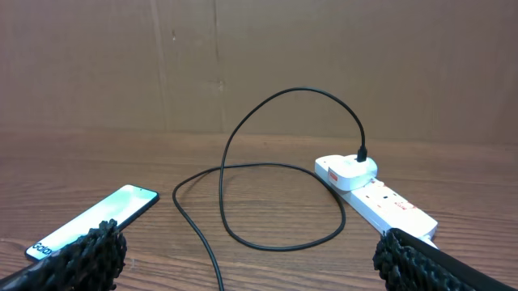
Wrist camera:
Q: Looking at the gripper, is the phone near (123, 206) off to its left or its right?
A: left
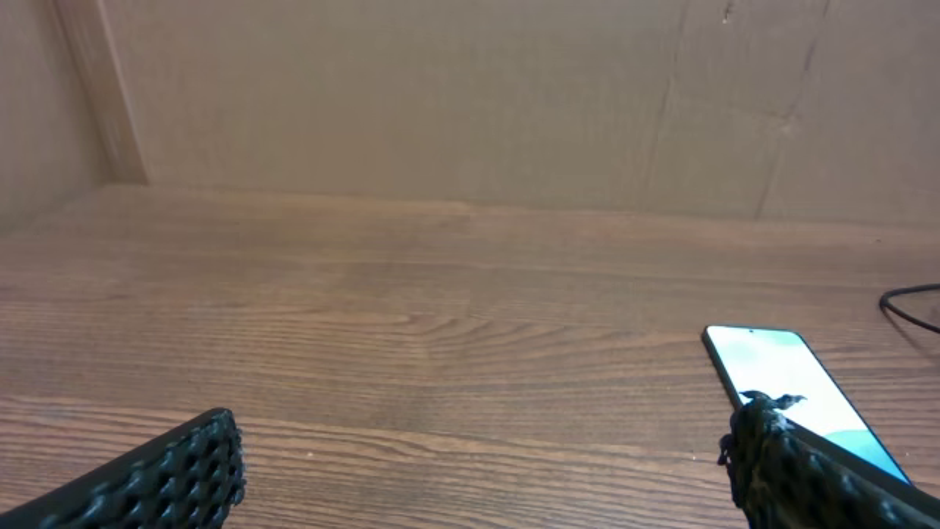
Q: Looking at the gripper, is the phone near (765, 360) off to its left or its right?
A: right
